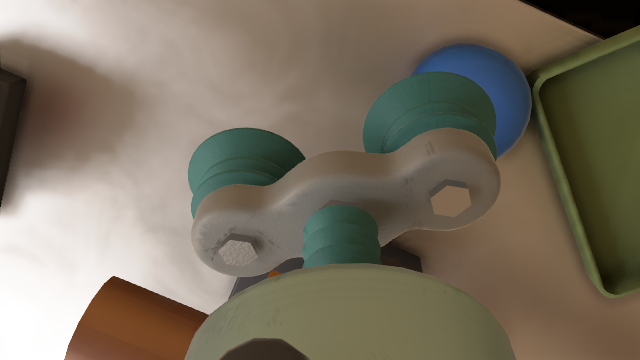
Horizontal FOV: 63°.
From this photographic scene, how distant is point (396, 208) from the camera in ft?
0.366

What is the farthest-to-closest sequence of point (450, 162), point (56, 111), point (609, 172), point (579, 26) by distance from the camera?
1. point (579, 26)
2. point (56, 111)
3. point (609, 172)
4. point (450, 162)

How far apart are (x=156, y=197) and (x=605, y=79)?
0.879 feet

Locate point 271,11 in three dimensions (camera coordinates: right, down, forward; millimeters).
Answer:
(-26, -92, 282)

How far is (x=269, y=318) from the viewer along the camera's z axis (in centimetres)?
6.4

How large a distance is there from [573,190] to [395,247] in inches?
4.24

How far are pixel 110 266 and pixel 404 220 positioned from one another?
0.287 metres

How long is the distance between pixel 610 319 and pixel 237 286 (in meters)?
0.235

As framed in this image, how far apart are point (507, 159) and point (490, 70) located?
66 millimetres

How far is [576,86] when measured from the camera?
0.913 feet

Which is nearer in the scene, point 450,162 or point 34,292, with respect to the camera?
point 450,162

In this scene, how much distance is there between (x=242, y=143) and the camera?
5.04 inches

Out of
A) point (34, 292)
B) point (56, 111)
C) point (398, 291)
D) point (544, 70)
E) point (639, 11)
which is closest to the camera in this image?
point (398, 291)

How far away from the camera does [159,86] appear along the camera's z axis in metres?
0.302

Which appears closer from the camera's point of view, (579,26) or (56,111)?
(56,111)

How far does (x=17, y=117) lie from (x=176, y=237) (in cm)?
11.9

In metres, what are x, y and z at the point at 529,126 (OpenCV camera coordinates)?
(0.118, -0.030, 0.291)

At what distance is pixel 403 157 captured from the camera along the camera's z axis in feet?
0.357

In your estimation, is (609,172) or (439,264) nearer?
(609,172)

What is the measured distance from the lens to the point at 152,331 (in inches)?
8.48

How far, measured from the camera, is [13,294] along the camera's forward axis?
0.362 metres

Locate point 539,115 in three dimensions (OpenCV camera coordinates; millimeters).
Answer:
(113, -33, 267)

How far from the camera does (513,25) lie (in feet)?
0.898
